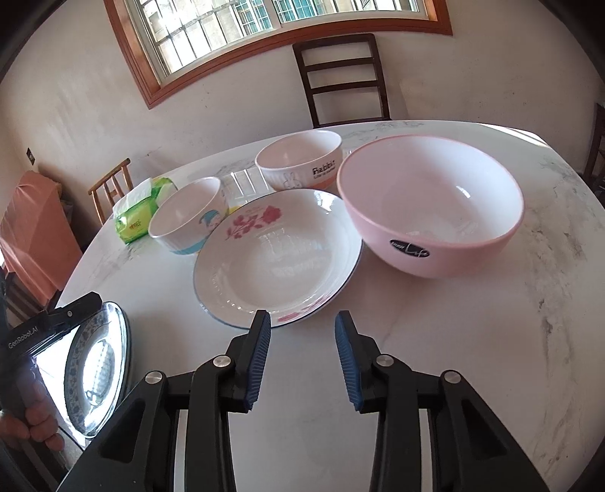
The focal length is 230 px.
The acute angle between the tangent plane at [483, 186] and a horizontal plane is 58 degrees.
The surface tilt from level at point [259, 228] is 36 degrees.
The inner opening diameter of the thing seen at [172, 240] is 4.2 inches.
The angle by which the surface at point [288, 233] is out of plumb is 84 degrees.
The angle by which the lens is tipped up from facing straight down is 45 degrees.
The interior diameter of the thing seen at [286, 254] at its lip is 6.2 inches.
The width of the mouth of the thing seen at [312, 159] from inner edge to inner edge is 4.2 inches.
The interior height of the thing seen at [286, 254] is 1.1 inches.
